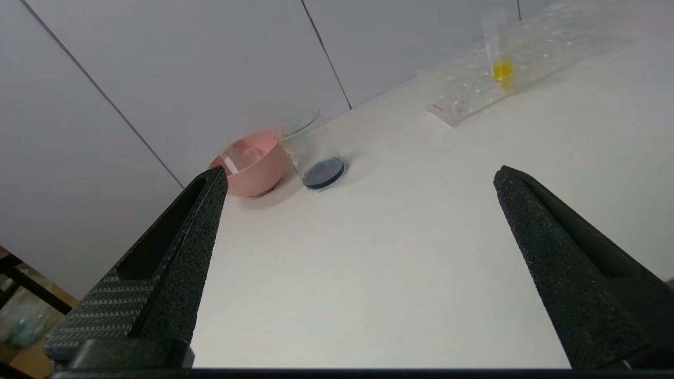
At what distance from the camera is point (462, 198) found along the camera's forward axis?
1.261ft

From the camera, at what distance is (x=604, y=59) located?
464 millimetres

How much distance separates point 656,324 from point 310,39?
25.99 inches

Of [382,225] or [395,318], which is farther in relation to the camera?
[382,225]

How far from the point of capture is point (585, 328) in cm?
7.5

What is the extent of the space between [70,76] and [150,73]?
0.128 meters

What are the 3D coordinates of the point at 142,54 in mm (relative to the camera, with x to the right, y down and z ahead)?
(-337, -234, 594)

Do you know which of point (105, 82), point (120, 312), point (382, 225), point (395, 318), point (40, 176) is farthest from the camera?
point (40, 176)

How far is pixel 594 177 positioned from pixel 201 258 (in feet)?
1.232

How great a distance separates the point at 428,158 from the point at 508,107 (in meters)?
0.137

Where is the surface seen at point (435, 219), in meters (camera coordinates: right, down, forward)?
(0.113, 0.037, 0.378)

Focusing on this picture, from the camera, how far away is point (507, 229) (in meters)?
0.327

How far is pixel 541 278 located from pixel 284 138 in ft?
1.508

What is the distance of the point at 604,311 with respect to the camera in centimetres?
6.9

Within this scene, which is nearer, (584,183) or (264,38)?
(584,183)

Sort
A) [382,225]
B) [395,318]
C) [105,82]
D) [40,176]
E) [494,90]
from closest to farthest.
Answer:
[395,318], [382,225], [494,90], [105,82], [40,176]

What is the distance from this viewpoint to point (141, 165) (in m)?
0.693

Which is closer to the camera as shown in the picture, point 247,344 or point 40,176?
point 247,344

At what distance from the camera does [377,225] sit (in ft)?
1.345

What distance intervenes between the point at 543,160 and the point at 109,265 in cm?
90.1

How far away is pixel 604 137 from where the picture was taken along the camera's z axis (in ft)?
1.187

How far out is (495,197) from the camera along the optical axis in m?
0.364

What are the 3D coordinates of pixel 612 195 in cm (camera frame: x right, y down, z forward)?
(25.6, 0.7, 30.8)
